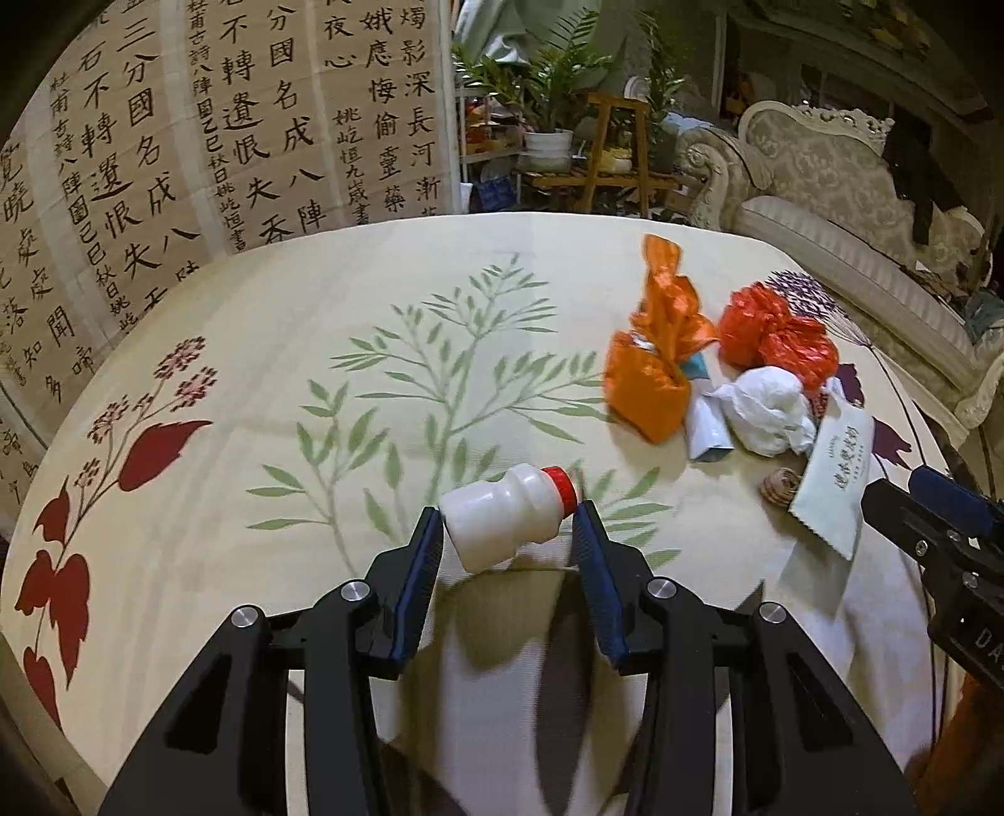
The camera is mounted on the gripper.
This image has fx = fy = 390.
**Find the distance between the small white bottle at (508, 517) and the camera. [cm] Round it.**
Roughly 11 centimetres.

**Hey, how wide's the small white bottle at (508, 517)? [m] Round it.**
Roughly 0.02 metres.

